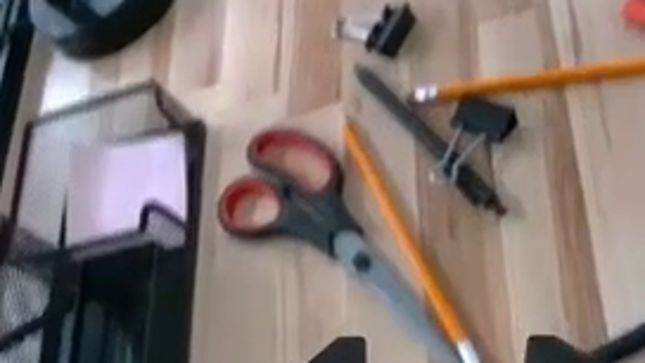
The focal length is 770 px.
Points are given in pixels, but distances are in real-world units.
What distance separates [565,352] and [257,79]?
44.7 centimetres

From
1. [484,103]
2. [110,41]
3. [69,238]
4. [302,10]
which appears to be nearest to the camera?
[484,103]

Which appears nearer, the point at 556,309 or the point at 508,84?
the point at 556,309

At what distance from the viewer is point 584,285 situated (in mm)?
365

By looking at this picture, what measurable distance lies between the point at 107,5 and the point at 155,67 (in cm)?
6.1

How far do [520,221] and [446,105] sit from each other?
0.294 ft

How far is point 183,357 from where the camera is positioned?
441mm

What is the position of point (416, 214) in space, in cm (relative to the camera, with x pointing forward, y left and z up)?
(42.5, -5.3, -1.9)

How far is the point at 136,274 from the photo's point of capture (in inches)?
18.53

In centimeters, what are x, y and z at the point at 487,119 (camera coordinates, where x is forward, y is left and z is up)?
(41.9, -9.1, 3.3)

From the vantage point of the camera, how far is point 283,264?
1.468 feet

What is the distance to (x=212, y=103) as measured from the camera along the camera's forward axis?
53.5 cm

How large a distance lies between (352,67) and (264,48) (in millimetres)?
75

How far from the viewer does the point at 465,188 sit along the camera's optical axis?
0.41 metres

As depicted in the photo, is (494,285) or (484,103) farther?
(484,103)

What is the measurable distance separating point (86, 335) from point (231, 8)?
252 millimetres

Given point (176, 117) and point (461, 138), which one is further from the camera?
point (176, 117)

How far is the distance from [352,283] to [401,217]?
0.05 m

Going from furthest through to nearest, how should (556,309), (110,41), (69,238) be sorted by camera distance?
(110,41)
(69,238)
(556,309)

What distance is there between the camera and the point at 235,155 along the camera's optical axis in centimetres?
50.3

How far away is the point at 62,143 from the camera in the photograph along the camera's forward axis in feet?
1.71

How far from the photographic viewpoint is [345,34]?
1.673ft

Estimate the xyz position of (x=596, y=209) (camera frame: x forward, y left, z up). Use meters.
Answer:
(0.380, -0.139, -0.014)
